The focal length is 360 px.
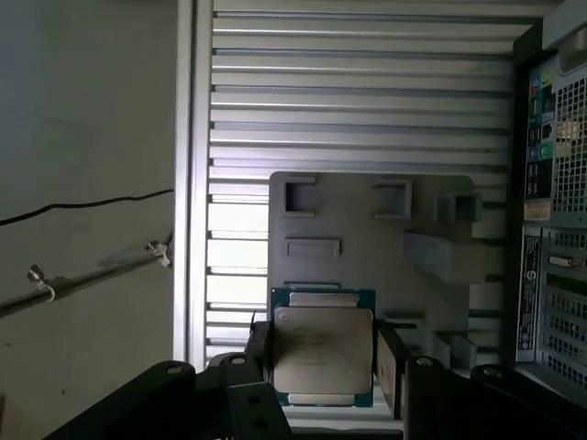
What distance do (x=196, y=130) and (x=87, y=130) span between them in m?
1.038

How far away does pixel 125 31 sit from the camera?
1210 millimetres

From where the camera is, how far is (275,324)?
0.512ft

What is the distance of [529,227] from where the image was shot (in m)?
0.370

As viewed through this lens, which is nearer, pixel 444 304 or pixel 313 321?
pixel 313 321

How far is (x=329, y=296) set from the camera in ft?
0.527

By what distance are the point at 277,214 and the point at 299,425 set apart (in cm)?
23.8

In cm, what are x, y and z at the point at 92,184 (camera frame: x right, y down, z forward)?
(-68.7, -13.5, 122.4)

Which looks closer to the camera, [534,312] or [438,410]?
[438,410]

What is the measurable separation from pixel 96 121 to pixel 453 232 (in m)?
1.235

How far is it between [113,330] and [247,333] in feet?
3.476

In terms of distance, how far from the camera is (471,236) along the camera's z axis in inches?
15.40

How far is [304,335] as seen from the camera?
155 mm

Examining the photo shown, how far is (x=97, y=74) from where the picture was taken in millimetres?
1215

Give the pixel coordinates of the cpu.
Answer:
[323, 348]

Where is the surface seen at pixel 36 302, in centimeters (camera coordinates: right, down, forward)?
(-33.0, 9.9, 45.8)

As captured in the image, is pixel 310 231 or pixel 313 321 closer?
pixel 313 321

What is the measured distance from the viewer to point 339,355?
0.155 meters
